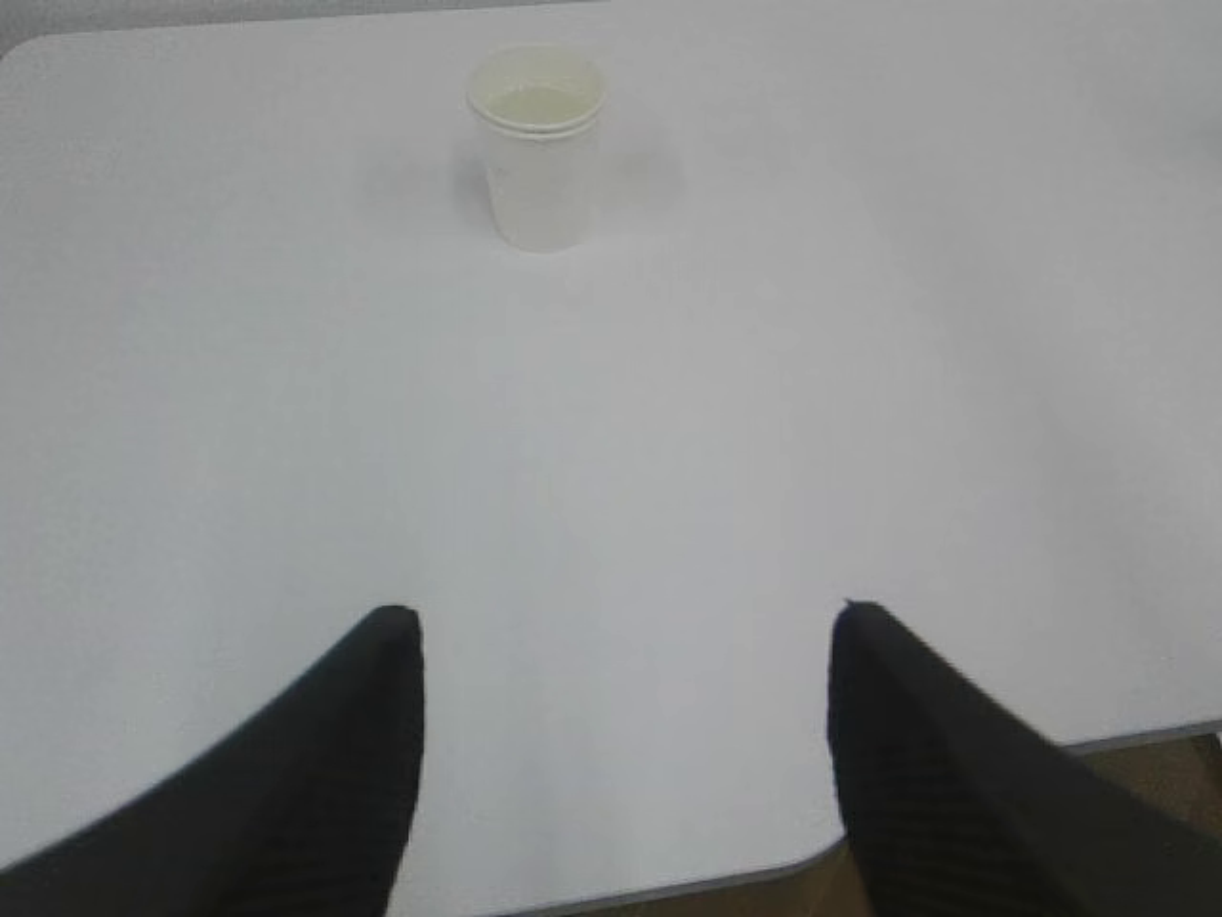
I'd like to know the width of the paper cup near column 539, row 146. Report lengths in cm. Approx. 5.7cm
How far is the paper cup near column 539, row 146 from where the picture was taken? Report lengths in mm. Approx. 450mm
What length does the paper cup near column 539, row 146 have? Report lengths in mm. Approx. 104mm
